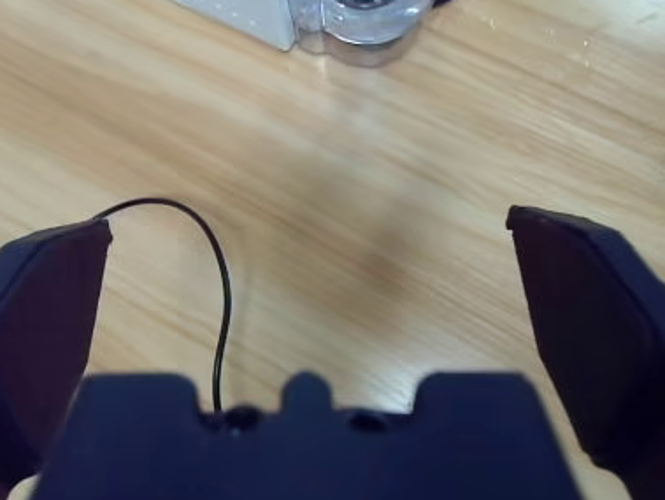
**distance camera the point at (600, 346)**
Approximately 9.1 cm.

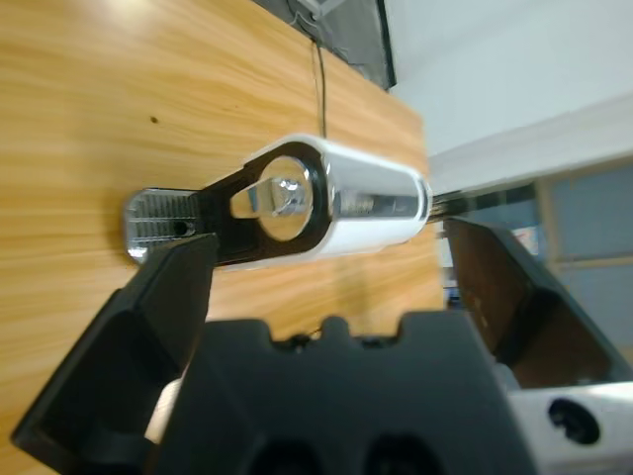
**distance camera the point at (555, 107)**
Approximately 189.1 cm.

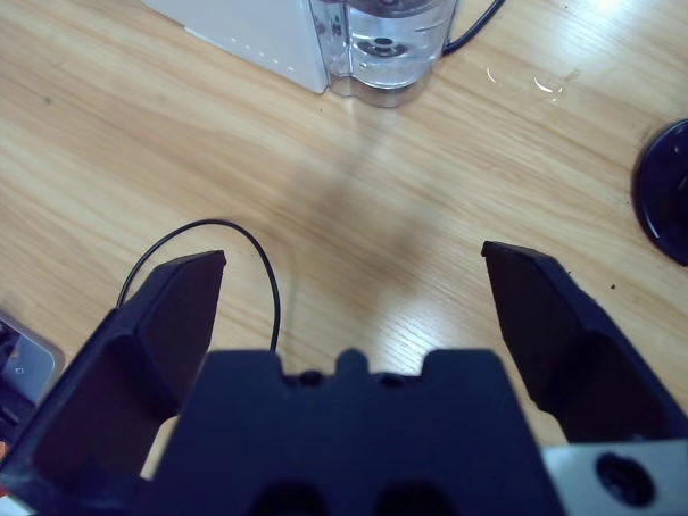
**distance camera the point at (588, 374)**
Approximately 7.5 cm.

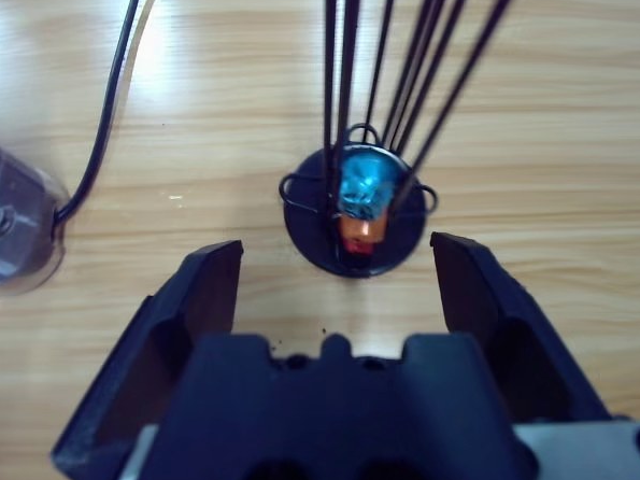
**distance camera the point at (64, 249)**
Approximately 24.1 cm.

